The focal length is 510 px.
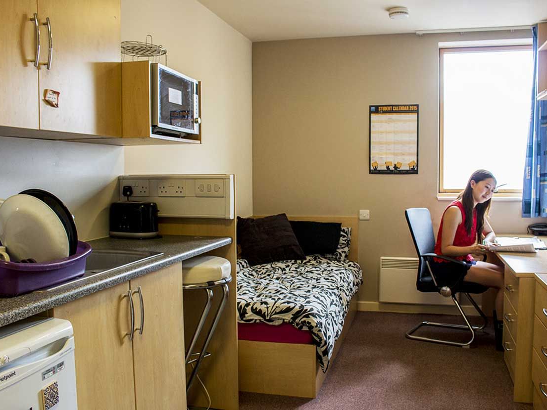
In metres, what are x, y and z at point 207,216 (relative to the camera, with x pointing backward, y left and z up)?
(-2.51, 0.32, -0.06)

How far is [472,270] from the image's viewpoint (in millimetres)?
3526

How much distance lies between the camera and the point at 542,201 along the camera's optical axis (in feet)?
13.3

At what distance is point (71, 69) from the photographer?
1854mm

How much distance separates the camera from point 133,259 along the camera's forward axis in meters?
2.06

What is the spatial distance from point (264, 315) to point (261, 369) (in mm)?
324

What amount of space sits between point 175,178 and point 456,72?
2977mm

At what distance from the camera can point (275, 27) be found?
415 centimetres

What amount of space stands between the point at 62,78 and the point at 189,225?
1.01m

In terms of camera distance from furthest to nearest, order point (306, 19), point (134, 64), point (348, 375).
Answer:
point (306, 19), point (348, 375), point (134, 64)

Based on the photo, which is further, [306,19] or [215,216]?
[306,19]

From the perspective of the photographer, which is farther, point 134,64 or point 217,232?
point 217,232

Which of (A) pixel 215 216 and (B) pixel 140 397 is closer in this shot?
(B) pixel 140 397

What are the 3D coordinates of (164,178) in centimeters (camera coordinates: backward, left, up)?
(-255, 54, 13)

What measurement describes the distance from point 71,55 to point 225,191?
3.02 ft

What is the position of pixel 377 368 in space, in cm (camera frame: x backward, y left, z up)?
(-320, -66, -104)

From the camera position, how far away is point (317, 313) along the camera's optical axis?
2.69 m

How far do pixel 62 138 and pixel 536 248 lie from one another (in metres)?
3.05

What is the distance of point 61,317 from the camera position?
144 cm

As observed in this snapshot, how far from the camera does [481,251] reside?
3.45 meters

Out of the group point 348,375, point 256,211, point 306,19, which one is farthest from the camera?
point 256,211

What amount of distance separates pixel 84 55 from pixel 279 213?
9.45 feet

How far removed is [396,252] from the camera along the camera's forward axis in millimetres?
4467
